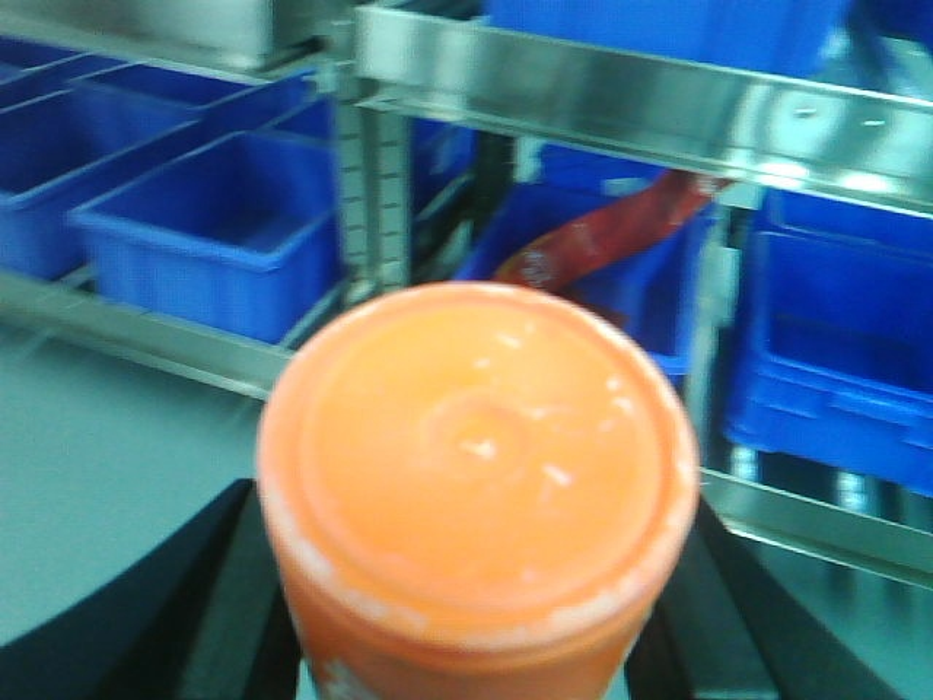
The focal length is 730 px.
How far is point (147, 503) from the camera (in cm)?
121.0
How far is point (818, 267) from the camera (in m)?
1.257
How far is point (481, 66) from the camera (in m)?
0.718
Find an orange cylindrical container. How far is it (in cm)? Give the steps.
Location: (480, 483)
Edge pixels: (258, 490), (697, 490)
Span in pixels = 697 − 258 = 439 px
True span ≈ 5.0 cm
Distance = focal length × true span / span in pixels = 730 × 5.0 / 439 = 8.3 cm
